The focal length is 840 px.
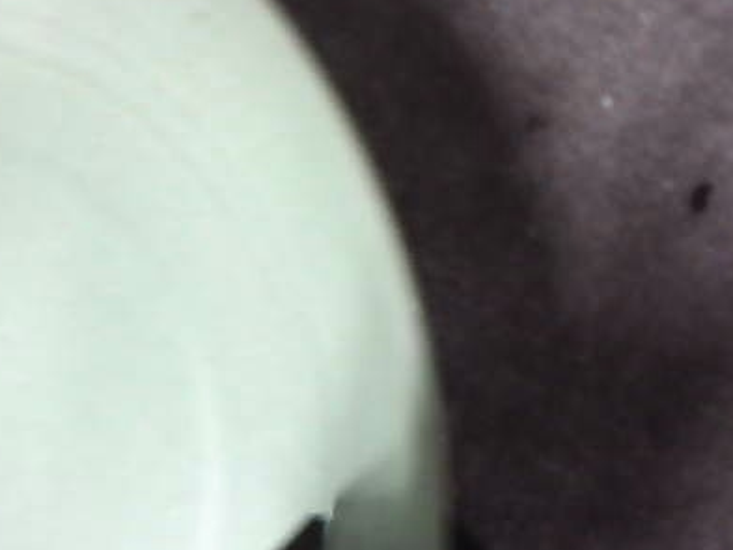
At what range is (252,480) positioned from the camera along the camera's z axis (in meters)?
0.13

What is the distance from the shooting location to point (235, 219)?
0.13m

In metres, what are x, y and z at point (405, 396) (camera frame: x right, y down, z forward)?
(0.005, 0.017, 0.115)

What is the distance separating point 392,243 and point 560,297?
25 mm

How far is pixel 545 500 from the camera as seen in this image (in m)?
0.12

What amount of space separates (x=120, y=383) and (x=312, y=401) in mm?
35

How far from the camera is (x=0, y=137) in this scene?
14.4cm

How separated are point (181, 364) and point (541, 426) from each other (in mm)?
58

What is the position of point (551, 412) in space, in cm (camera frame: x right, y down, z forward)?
(2.7, 2.0, 11.9)

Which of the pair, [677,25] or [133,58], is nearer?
[677,25]

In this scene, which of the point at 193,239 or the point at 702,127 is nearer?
the point at 702,127

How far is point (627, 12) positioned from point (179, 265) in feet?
0.25

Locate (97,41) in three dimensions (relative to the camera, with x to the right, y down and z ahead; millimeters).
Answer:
(-42, -36, 136)

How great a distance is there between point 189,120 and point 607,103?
63mm

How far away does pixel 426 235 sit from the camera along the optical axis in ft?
0.41

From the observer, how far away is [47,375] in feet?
0.47

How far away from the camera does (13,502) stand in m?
0.15

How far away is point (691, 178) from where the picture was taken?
11.3 cm

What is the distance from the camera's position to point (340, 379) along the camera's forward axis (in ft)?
0.41
